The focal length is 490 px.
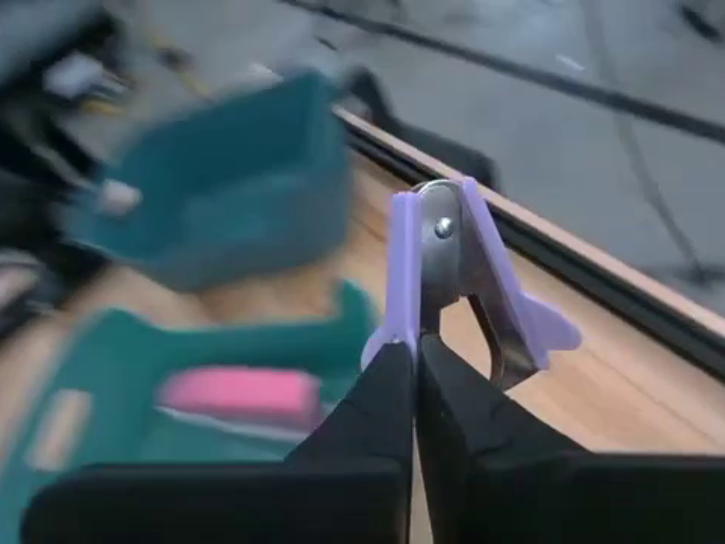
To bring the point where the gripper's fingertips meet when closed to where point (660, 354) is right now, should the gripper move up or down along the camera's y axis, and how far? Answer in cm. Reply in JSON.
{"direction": "down", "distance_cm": 3.7}

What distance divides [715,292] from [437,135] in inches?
42.15

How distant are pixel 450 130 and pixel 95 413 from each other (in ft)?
5.554

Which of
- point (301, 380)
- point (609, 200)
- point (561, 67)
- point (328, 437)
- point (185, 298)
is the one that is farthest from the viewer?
point (561, 67)

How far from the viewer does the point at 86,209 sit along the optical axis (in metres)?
0.507

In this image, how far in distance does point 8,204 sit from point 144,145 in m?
0.163

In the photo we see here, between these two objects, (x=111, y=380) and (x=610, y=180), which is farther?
(x=610, y=180)

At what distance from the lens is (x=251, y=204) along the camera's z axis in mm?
596

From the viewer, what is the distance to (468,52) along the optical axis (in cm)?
211.4

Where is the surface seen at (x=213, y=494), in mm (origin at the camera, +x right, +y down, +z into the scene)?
(-10, 16, 34)

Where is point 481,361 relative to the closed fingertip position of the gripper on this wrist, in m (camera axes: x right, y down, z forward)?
(0.080, 0.050, 0.265)

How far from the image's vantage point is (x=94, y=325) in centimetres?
39.5

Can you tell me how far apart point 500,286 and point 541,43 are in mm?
2170

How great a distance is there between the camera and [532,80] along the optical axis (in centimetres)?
184.3

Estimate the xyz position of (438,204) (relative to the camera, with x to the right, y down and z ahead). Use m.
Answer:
(0.018, -0.015, 0.113)

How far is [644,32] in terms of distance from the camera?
1.762 meters

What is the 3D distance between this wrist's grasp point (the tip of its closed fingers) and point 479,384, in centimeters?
3.0

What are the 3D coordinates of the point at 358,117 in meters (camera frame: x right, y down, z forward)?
(-0.005, -0.196, 0.623)

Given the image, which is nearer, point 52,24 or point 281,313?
point 281,313

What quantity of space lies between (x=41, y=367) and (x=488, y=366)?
0.518 meters

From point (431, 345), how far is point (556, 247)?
0.329 m

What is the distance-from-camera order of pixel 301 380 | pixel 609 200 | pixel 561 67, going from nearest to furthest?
pixel 301 380, pixel 609 200, pixel 561 67

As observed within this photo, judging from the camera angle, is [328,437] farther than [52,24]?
No

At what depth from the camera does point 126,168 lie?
22.06 inches

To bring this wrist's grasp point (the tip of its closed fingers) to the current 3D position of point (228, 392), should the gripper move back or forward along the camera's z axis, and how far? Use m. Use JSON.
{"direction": "forward", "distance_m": 0.246}

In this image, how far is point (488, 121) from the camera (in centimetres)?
180.6

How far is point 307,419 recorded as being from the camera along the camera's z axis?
34.9 centimetres
